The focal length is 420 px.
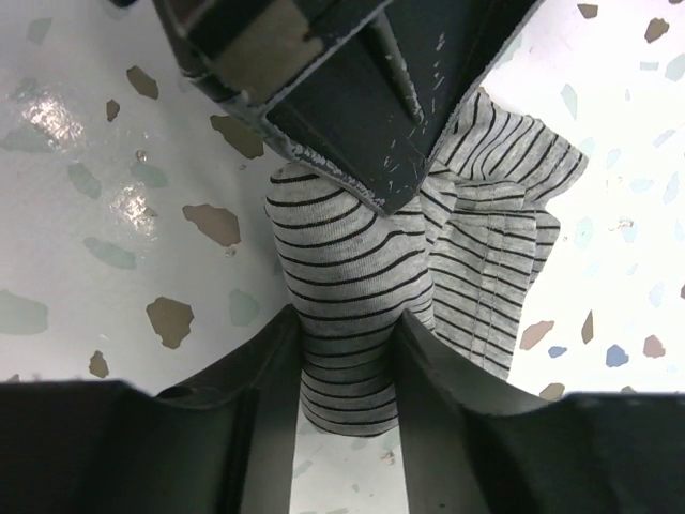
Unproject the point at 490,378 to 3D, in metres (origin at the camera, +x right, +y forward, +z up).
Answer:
(0.028, 0.083, -0.023)

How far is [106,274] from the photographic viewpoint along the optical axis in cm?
13.8

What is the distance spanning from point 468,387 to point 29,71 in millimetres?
142

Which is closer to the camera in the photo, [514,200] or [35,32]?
[35,32]

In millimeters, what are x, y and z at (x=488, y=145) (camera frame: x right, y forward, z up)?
(49, 148, 42)

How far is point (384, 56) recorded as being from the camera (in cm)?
7.0

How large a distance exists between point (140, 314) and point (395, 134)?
0.108 meters

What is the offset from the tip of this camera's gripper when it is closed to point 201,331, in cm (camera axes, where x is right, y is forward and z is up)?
(-5.3, 0.3, -0.7)

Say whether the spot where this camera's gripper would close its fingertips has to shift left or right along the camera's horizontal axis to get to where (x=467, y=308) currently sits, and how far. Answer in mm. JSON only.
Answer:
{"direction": "right", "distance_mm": 44}

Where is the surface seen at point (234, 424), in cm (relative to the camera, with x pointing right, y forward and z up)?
(-1.7, 6.2, -2.4)

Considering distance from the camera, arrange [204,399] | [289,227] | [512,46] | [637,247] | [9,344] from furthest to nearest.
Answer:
1. [637,247]
2. [512,46]
3. [9,344]
4. [289,227]
5. [204,399]

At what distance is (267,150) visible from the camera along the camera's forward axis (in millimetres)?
142

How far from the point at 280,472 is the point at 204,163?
0.315 ft

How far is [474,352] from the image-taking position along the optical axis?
156 millimetres

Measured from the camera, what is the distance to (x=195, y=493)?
0.056m

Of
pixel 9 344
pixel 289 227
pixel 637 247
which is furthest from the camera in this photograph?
pixel 637 247

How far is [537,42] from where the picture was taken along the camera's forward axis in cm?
15.9

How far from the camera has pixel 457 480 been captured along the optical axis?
2.49 inches

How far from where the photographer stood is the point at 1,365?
5.37 inches

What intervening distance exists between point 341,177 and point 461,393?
0.051 meters

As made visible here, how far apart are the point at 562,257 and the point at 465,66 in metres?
0.134

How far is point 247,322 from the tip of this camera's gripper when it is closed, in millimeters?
38

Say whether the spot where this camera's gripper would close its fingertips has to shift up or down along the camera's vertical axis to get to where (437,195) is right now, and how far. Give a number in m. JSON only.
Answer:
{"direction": "up", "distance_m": 0.041}

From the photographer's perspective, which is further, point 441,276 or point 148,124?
point 441,276

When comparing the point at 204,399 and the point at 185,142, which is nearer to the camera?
the point at 204,399

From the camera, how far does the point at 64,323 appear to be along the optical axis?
138 millimetres

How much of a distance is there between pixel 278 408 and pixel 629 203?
188 millimetres
